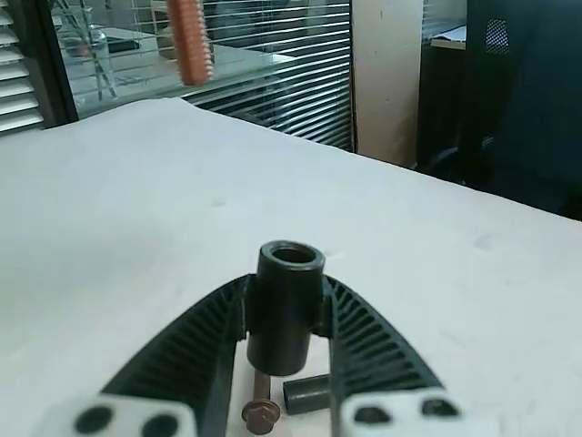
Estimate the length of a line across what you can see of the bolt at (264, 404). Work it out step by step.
Actual size ~ 1.7 cm
Opposite edges: (250, 400), (279, 410)
Size in the image = sqrt((279 - 250)**2 + (410 - 400)**2) = 31 px
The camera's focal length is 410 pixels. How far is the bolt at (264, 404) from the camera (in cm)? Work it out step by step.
Depth = focal length * actual size / size in the image = 410 * 1.7 / 31 = 22.5 cm
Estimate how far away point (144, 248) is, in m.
0.386
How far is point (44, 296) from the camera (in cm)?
33.0
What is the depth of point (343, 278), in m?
0.350
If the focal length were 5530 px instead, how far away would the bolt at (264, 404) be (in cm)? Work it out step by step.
Depth = focal length * actual size / size in the image = 5530 * 1.7 / 31 = 303.3 cm
